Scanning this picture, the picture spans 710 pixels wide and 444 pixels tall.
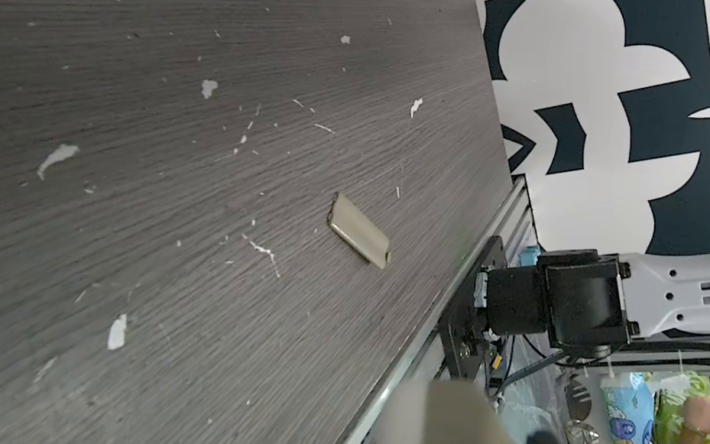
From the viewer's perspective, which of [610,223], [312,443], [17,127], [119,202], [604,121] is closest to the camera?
[17,127]

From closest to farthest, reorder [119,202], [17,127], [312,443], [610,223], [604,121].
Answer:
[17,127] < [119,202] < [312,443] < [604,121] < [610,223]

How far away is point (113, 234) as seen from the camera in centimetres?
21.0

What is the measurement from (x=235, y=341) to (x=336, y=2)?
8.74 inches

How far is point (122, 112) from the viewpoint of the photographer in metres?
0.217

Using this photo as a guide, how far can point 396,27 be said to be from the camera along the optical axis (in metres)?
0.434

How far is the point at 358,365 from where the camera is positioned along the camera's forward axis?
0.336 m

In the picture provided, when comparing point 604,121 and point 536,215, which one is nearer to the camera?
point 604,121

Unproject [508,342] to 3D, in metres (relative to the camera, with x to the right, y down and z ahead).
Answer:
(0.173, 0.124, 0.556)

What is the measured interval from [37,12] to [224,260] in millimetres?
112

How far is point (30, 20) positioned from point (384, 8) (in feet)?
0.931

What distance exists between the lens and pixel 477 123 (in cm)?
61.1

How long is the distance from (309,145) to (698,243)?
2.111 feet

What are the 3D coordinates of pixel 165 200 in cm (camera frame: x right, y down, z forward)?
(-7.4, -1.0, 23.0)

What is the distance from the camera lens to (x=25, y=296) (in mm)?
186

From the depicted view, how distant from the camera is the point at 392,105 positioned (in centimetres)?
41.5

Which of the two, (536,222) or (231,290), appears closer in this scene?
(231,290)

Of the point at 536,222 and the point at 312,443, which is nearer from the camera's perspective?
the point at 312,443

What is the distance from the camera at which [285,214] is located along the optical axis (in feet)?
0.959

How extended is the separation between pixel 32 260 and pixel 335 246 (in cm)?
16.5

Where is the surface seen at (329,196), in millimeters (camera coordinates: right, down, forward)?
(-12, -16, 328)

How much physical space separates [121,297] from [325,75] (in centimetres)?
18.2

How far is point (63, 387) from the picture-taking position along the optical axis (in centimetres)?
19.3
